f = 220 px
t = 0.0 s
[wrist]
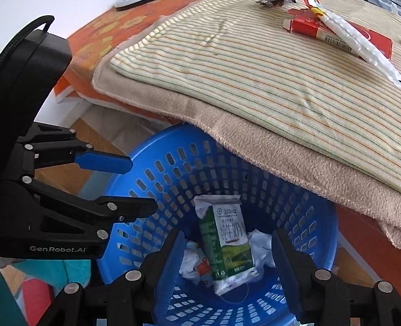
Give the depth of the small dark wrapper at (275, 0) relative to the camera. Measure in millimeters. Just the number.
282
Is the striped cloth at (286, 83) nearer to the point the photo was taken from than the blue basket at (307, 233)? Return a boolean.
True
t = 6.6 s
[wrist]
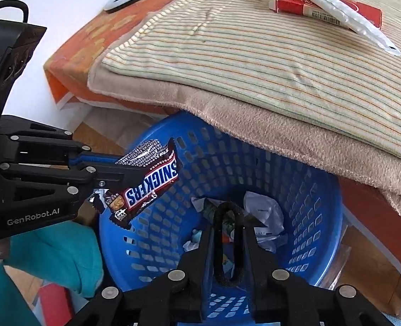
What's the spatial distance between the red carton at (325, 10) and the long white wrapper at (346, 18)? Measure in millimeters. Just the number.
33
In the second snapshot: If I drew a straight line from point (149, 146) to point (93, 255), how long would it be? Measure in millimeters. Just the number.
307
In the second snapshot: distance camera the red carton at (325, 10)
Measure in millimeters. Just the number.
176
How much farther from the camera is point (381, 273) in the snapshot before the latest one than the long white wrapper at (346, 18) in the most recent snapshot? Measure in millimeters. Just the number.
41
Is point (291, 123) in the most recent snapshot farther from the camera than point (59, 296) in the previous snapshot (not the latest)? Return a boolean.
True
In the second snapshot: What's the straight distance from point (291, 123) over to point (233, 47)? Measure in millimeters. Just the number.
115
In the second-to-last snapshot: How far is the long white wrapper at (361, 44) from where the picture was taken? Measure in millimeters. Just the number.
164
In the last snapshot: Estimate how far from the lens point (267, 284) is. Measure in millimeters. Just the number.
64
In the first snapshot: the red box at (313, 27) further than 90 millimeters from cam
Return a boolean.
True
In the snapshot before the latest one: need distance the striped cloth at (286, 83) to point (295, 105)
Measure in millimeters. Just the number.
31
